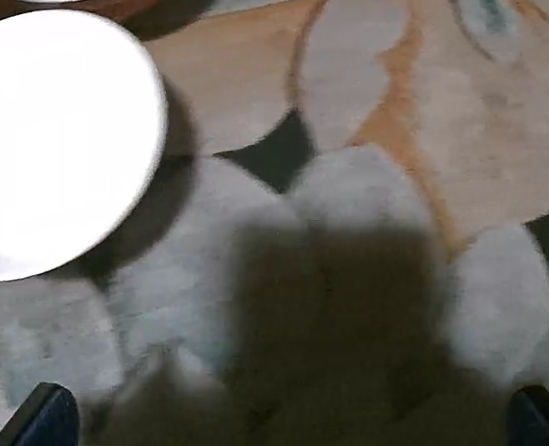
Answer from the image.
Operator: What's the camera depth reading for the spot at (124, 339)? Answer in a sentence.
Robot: It's about 7.5 inches away.
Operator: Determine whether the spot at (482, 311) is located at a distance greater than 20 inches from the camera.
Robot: no
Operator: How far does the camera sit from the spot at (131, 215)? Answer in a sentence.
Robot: The camera is 8.2 inches from the spot at (131, 215).
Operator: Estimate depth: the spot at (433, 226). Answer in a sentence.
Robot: That's 8.7 inches.
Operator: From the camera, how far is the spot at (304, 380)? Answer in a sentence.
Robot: I'd estimate 7.5 inches.
